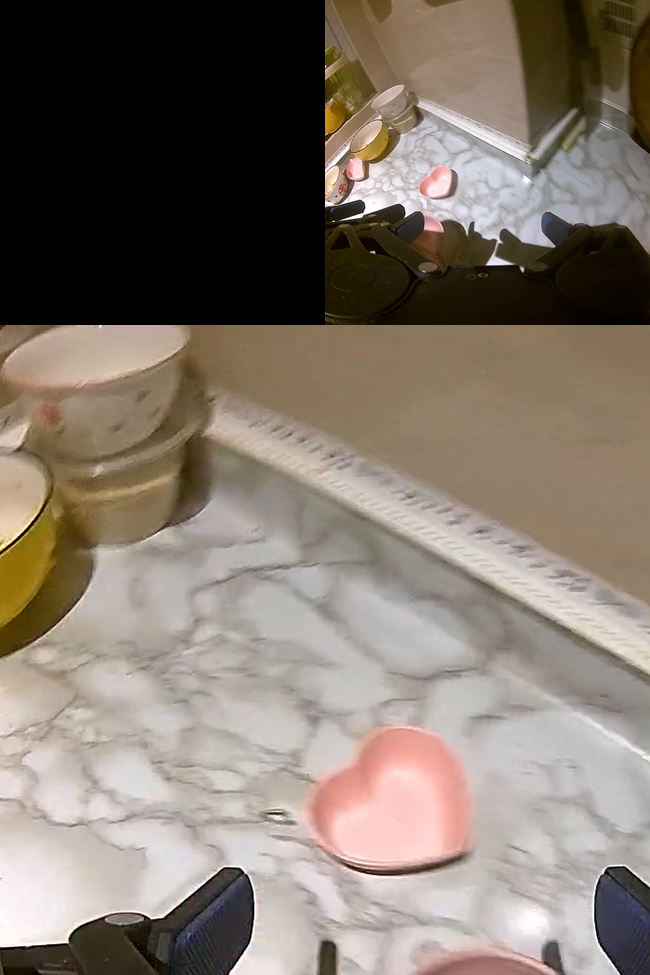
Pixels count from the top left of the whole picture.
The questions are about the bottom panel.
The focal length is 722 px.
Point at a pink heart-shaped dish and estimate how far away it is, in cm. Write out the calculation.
Position in the image: (392, 799)
Endpoints: (308, 800), (473, 800)
Size in the image = 473 − 308 = 165 px
Actual size ≈ 7.6 cm
Depth = focal length × actual size / size in the image = 722 × 7.6 / 165 = 33.3 cm
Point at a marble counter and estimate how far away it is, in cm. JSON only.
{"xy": [127, 740], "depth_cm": 34.1}
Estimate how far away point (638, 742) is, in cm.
37.7
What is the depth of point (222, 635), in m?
0.395
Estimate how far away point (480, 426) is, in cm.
33.6
